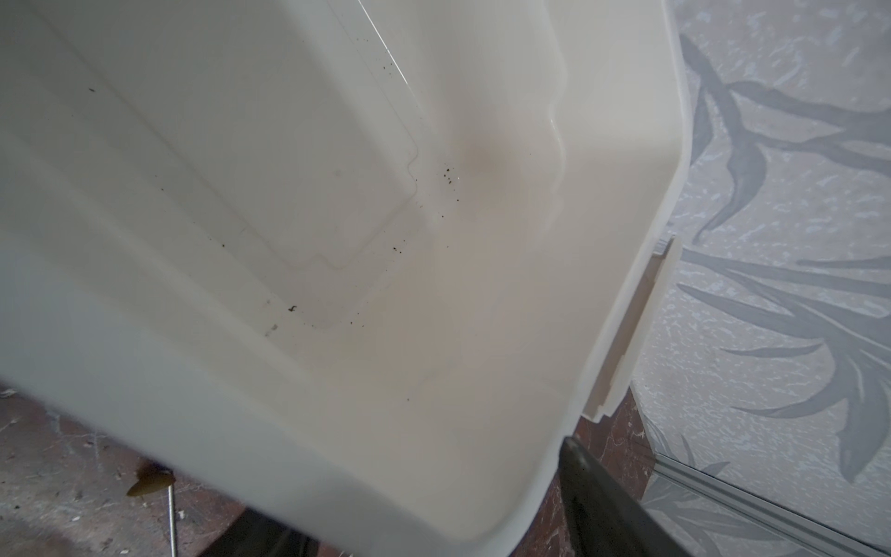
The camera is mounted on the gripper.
In the picture, is the white bin seen at (335,210) further left or further right than the thin metal rod seen at (171,505)? -> right
Assuming the white bin seen at (335,210) stays put, should the thin metal rod seen at (171,505) be carried down or up in the picture to reach it? -> up
